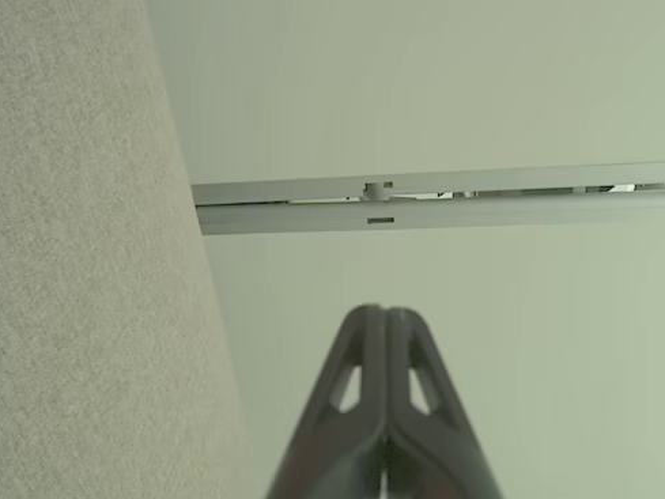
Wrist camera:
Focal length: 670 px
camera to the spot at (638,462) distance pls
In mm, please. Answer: about 1014 millimeters
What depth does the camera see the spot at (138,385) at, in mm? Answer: about 344 millimeters
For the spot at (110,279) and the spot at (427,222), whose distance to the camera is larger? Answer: the spot at (427,222)
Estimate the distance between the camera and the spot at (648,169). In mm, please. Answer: about 802 millimeters
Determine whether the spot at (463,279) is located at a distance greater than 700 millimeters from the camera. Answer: yes
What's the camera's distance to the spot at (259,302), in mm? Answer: about 940 millimeters
